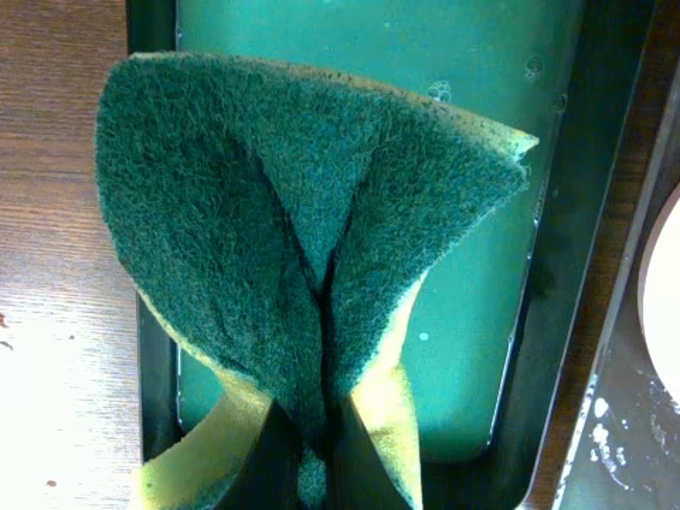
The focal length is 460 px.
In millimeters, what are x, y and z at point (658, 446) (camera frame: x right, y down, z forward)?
(180, 109, 268)

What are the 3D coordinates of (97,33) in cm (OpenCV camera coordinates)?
(-11.0, -10.1, 20.2)

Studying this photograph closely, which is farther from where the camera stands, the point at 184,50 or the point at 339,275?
the point at 184,50

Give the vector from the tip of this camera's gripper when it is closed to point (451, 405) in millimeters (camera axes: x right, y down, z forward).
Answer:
(66, 48, 157)

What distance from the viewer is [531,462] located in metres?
0.224

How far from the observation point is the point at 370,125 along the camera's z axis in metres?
0.081

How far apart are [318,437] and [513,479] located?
0.635ft

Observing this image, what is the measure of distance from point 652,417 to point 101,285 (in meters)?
0.308

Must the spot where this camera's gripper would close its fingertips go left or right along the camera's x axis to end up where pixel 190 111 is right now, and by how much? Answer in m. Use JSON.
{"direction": "left", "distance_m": 0.021}

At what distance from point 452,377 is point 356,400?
16.8 centimetres

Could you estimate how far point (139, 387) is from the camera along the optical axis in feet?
0.678

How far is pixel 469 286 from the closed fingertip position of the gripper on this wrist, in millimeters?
157

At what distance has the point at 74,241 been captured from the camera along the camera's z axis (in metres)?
0.226

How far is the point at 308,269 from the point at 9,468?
0.945 feet

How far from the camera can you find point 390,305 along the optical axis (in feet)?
0.276

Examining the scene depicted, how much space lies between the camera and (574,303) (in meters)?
0.202

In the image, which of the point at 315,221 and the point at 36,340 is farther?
the point at 36,340

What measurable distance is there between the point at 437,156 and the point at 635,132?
18.8 cm

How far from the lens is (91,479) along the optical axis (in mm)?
265

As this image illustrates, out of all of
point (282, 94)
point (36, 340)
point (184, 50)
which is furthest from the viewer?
point (36, 340)

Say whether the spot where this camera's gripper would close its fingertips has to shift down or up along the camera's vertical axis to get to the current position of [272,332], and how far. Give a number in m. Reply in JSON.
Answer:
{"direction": "up", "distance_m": 0.020}

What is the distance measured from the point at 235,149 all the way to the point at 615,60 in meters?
0.176

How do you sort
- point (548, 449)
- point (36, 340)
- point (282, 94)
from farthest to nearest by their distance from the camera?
point (548, 449) > point (36, 340) > point (282, 94)

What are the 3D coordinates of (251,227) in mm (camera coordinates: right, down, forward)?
(-16, -5, 83)

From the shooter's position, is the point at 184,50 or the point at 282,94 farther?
the point at 184,50

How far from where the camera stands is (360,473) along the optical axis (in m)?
0.065

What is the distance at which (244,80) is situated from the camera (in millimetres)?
80
